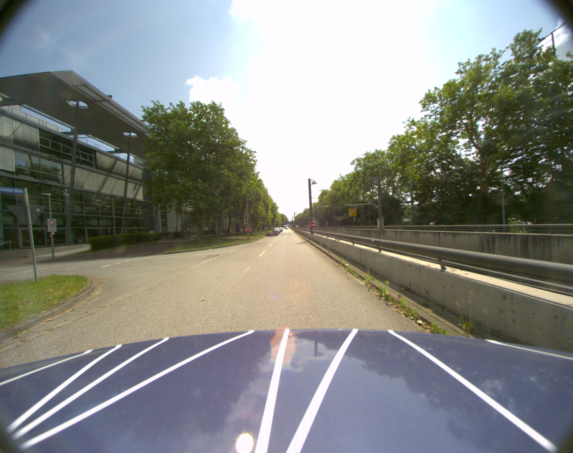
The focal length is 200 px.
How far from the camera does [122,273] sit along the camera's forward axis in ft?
30.6

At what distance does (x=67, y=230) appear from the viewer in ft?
95.7

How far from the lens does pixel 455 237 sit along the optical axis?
489 inches

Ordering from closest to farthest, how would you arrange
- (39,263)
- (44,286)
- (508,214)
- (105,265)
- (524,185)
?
1. (44,286)
2. (105,265)
3. (39,263)
4. (524,185)
5. (508,214)

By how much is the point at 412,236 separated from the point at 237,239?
20361 mm

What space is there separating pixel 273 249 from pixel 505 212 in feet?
72.9

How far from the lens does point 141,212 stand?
47.1 metres

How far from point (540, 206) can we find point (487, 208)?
16.8 feet

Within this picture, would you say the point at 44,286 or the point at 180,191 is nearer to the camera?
the point at 44,286

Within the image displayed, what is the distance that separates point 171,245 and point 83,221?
68.3 ft

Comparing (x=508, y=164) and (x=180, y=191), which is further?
(x=180, y=191)

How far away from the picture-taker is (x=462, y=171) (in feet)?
81.2

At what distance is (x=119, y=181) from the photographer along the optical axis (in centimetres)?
3859

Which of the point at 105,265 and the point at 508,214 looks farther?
the point at 508,214

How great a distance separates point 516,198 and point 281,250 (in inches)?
874

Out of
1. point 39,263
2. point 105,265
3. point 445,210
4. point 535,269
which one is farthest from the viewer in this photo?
point 445,210

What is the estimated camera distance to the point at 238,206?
26597 millimetres

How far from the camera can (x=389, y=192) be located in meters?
43.1

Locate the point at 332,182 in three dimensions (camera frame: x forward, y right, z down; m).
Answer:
(77.94, 17.30, -17.79)

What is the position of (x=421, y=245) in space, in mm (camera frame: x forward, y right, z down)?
(15740, 10448, 1290)

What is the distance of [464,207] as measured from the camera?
80.5 ft

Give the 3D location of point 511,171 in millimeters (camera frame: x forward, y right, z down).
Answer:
(16697, 18548, -4777)

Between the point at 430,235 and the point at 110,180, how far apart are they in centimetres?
4884
